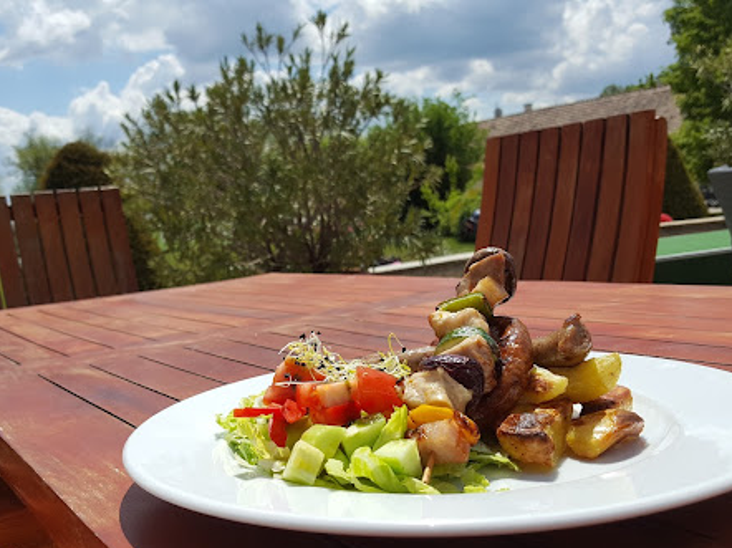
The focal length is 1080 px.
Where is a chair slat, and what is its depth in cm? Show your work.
Location: (635, 197)
Endpoints: (626, 282), (645, 111)
Apparent span = √((645 − 626)² + (282 − 111)²) = 172 px
Actual span ≈ 32.8 cm
Depth = focal length × actual span / apparent span = 1080 × 32.8 / 172 = 206.0 cm
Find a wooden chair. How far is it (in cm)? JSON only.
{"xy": [33, 249], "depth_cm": 296.5}
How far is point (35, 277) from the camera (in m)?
2.968
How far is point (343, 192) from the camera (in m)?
4.426
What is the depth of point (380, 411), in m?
0.863
